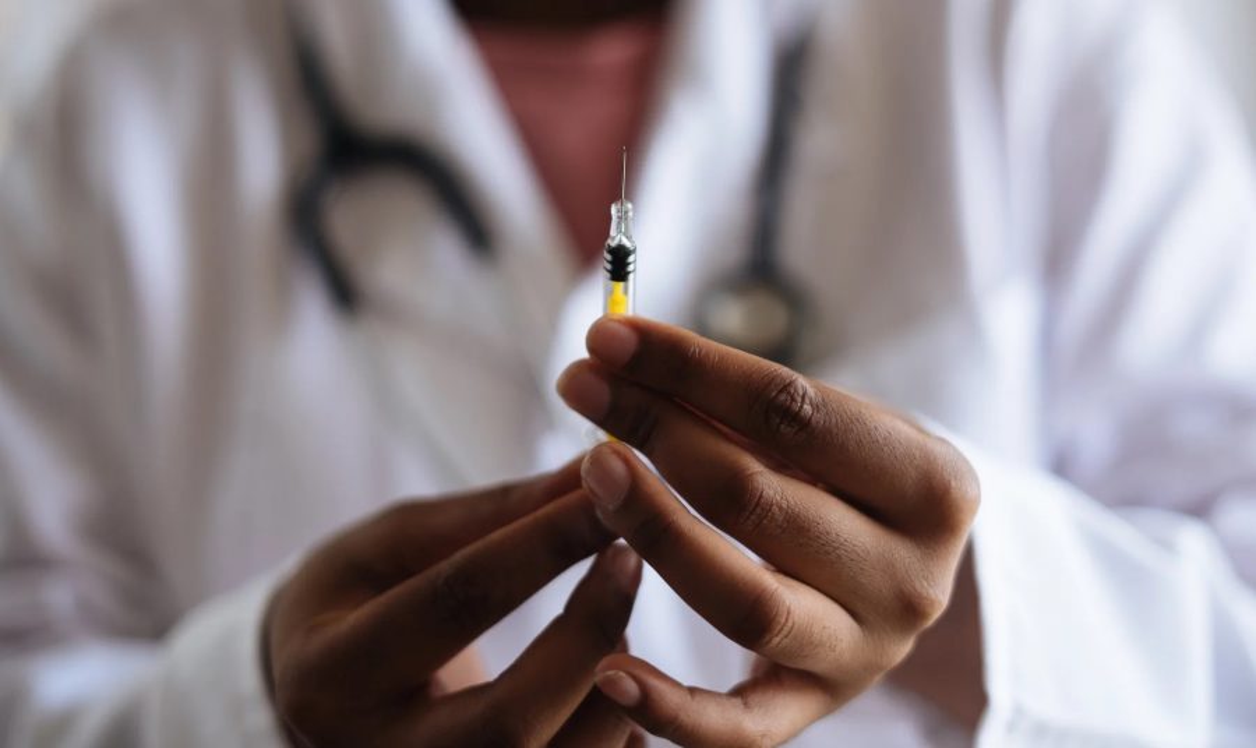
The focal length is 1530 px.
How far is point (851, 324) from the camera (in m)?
0.558
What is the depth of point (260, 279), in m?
0.559
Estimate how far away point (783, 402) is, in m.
0.348
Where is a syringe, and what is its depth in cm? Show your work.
Pixel: (620, 253)
Edge pixels: (618, 313), (624, 147)
Size in the image = sqrt((624 - 618)**2 + (313 - 147)**2) = 166 px
True size ~ 3.9 cm
Distance = focal length * true size / size in the image = 1530 * 3.9 / 166 = 35.9 cm
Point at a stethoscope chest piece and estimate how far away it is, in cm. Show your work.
Pixel: (754, 316)
Edge pixels: (698, 302), (804, 327)
Size in the image = sqrt((804 - 698)**2 + (327 - 302)**2) = 109 px
True size ~ 3.9 cm
Distance = focal length * true size / size in the image = 1530 * 3.9 / 109 = 54.7 cm
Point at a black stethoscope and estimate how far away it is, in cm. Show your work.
Pixel: (719, 309)
Edge pixels: (313, 166), (778, 254)
Size in the image = sqrt((778 - 313)**2 + (254 - 166)**2) = 473 px
True size ~ 17.4 cm
Distance = focal length * true size / size in the image = 1530 * 17.4 / 473 = 56.3 cm
